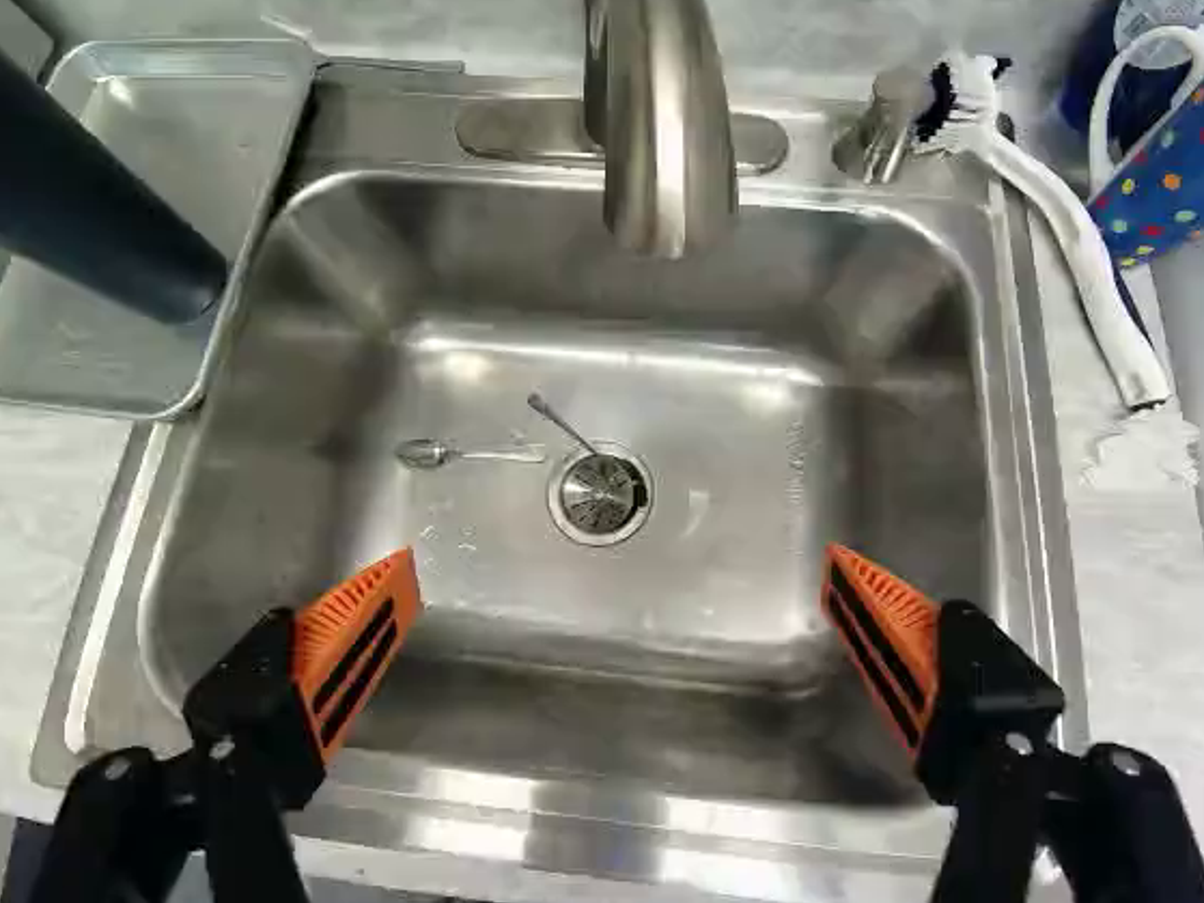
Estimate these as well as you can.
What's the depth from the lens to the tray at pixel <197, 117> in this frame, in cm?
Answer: around 42.3 cm
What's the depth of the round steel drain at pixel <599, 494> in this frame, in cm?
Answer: around 53.6 cm
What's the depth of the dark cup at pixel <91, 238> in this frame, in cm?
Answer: around 28.1 cm
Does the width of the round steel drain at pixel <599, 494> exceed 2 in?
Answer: yes
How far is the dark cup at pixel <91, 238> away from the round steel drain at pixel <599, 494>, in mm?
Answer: around 414 mm
